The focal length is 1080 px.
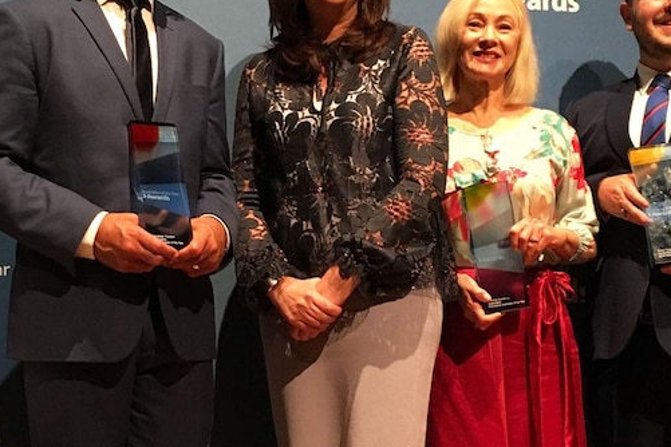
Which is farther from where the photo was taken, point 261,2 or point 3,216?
point 261,2

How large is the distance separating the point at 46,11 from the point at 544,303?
4.67 feet

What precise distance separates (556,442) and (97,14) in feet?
5.03

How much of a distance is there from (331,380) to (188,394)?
0.33m

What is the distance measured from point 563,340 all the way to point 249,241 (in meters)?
0.89

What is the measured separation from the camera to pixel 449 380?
2732mm

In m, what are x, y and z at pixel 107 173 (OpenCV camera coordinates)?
(-0.49, -0.11, 2.29)

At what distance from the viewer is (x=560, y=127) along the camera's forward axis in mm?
2918

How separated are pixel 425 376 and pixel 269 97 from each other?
75 centimetres

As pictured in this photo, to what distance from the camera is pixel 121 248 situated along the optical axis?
7.07 feet

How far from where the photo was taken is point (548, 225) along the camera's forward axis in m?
2.80

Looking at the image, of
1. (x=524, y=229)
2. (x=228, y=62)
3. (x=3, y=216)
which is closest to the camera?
(x=3, y=216)

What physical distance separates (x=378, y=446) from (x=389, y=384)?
137 millimetres

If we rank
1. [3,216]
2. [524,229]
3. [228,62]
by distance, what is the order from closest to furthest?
1. [3,216]
2. [524,229]
3. [228,62]

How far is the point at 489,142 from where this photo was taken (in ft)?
9.36

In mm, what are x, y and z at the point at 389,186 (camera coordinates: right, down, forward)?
(121, -84, 2480)

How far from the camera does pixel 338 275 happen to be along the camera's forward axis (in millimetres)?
2375

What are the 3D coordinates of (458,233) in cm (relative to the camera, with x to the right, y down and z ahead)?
(31, 2, 271)

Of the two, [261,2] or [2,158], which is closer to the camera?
[2,158]

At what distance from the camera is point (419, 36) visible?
2.58m

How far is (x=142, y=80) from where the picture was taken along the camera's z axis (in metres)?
2.37

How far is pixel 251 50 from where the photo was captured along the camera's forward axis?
3210 millimetres
